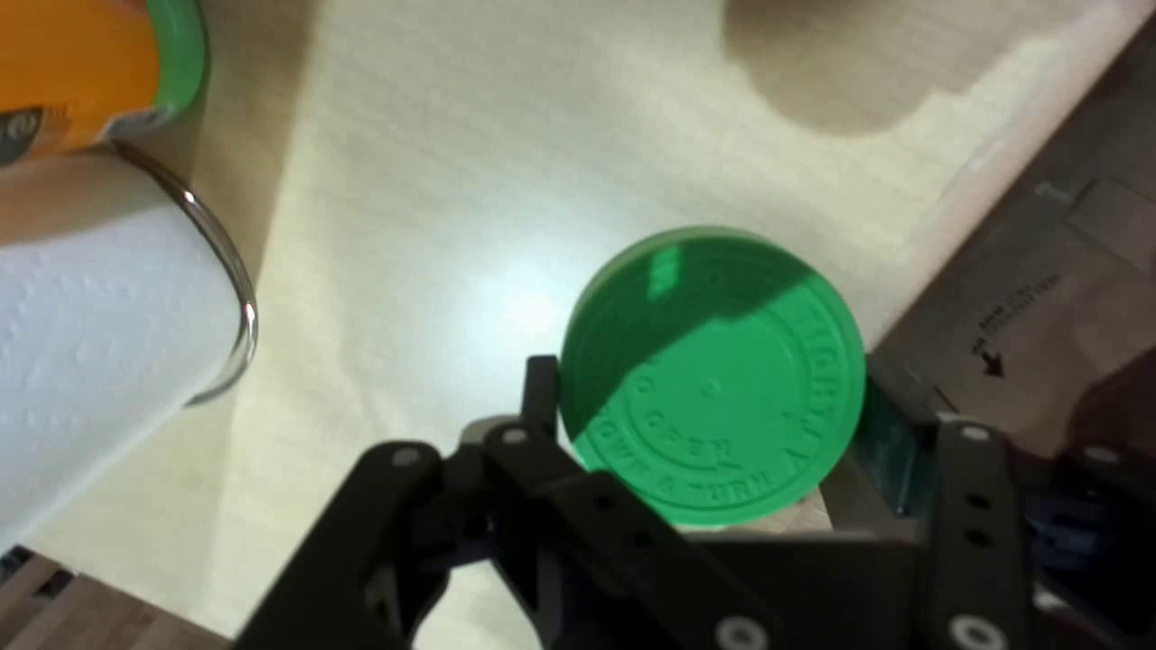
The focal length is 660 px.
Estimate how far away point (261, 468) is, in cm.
38.9
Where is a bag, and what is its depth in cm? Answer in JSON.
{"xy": [1011, 335], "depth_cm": 27.1}
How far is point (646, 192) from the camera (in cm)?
27.3
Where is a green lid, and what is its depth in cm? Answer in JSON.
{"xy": [722, 378], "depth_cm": 15.3}
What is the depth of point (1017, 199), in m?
0.293
